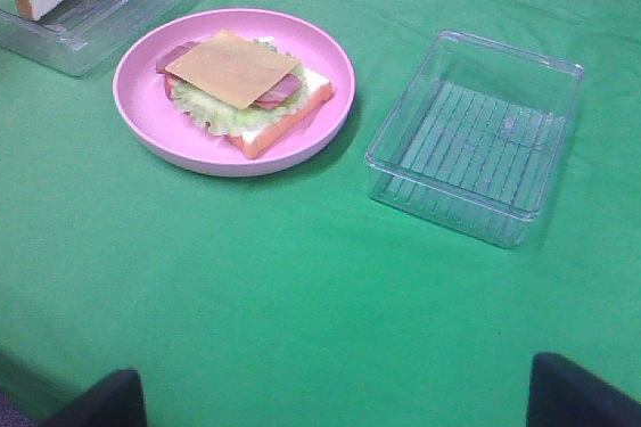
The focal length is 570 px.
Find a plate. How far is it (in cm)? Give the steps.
Position in the image: (158, 124)
Edge pixels: (113, 92), (353, 92)
Size in the image = 353 - 113 = 240 px
Real size ≈ 20.0 cm
Distance = focal length · real size / size in the image = 570 · 20.0 / 240 = 47.5 cm
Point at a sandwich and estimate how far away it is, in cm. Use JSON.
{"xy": [241, 90], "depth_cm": 47.9}
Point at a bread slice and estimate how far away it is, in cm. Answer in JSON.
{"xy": [252, 142], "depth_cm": 46.3}
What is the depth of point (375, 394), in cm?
36.5
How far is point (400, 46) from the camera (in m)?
0.58
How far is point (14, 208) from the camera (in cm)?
43.7
